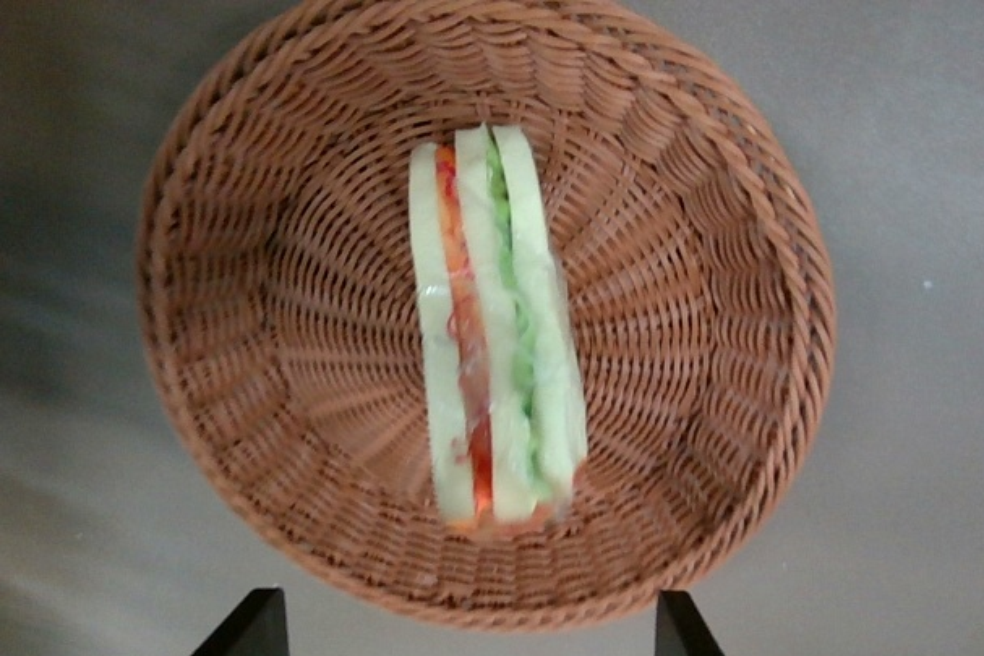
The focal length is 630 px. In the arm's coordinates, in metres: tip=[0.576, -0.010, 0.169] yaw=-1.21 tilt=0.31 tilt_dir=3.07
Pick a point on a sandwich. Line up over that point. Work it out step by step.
Sandwich: pixel (492, 334)
Where the gripper would land: (500, 509)
Offset right in the picture: about -0.008 m
Offset up in the picture: about 0.045 m
Picture right, in the arm's axes = (cos(yaw), sin(yaw)) = (cos(-1.21), sin(-1.21)) = (0.353, -0.936)
Picture up, in the arm's axes = (-sin(yaw), cos(yaw)) = (0.936, 0.353)
Move = offset right * picture right + offset up * picture up = -0.008 * (0.353, -0.936) + 0.045 * (0.936, 0.353) = (0.039, 0.023) m
Target = tip + move = (0.576, -0.010) + (0.039, 0.023) = (0.615, 0.013) m
Length of the move = sqrt(0.039^2 + 0.023^2) = 0.045 m
Lined up before the move (within 0.02 m)? 0.045 >= 0.02, so no
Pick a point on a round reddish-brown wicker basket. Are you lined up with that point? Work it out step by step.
Round reddish-brown wicker basket: pixel (245, 259)
Where the gripper would land: (500, 509)
Offset right in the picture: about -0.136 m
Offset up in the picture: about 0.051 m
Picture right, in the arm's axes = (cos(yaw), sin(yaw)) = (cos(-1.21), sin(-1.21)) = (0.353, -0.936)
Picture up, in the arm's axes = (-sin(yaw), cos(yaw)) = (0.936, 0.353)
Move = offset right * picture right + offset up * picture up = -0.136 * (0.353, -0.936) + 0.051 * (0.936, 0.353) = (0.000, 0.145) m
Target = tip + move = (0.576, -0.010) + (0.000, 0.145) = (0.576, 0.135) m
Length of the move = sqrt(0.000^2 + 0.145^2) = 0.145 m
Lined up (within 0.02 m)? 0.145 >= 0.02, so no
